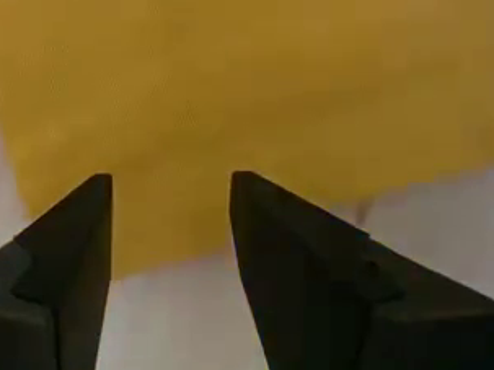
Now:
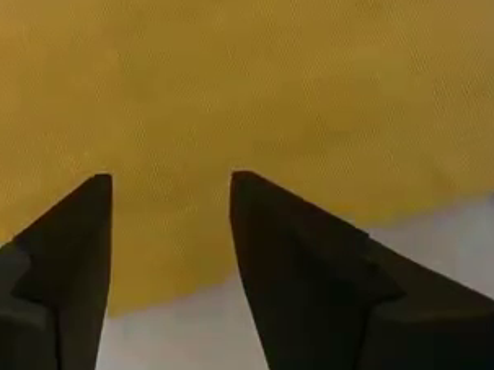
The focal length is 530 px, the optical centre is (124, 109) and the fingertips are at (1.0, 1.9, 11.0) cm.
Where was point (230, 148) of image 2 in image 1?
[262, 98]
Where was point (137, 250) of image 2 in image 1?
[159, 204]
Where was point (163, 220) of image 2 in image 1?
[188, 173]
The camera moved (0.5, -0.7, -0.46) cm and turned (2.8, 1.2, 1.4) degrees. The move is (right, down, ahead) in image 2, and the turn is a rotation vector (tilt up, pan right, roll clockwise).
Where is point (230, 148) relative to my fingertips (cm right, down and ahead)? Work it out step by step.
Match in image 1: (262, 98)
Lens distortion: small
Without the rotation = (262, 98) rotated by (-2.8, -1.2, -1.4) degrees = (250, 121)
Parallax in y = 121 − 148 = -27 px
Pixels from centre = 121 − 109 = 12 px
Depth = (focal length × move down − pixels from centre × move ahead) / parallax = (530 × (-0.7) − 12 × (-0.46)) / (-27) = (-371 − (-5.52)) / (-27) = -365.48 / (-27) = 13.5 cm
Right of the camera = (x − centre x) × depth / focal length = (230 − 124) × 13.5 / 530 = 2.7 cm
Down from the camera = (y − centre y) × depth / focal length = (148 − 109) × 13.5 / 530 = 1.0 cm
Offset = (right, down, depth) − fingertips = (2.7, 1.0, 13.5) − (1.0, 1.9, 11.0) = (1.7, -0.9, 2.5) cm
If I closed now, would that point be between the fingertips? no
